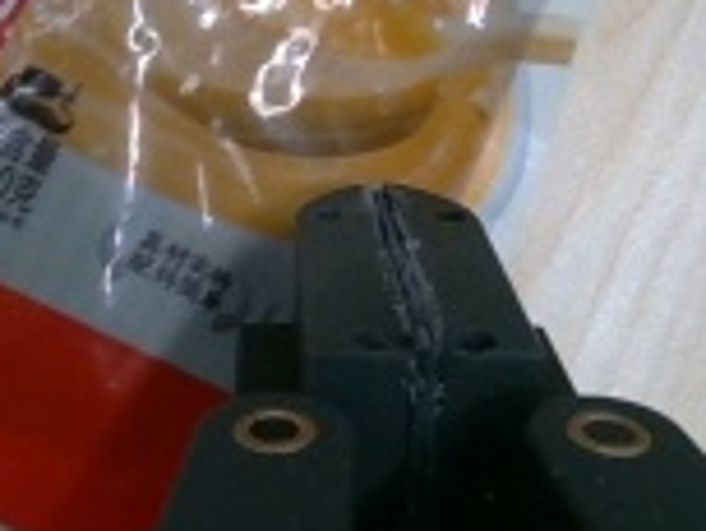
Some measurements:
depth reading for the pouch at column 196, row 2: 0.10 meters
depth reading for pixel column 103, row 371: 0.10 meters
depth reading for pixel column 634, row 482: 0.07 meters
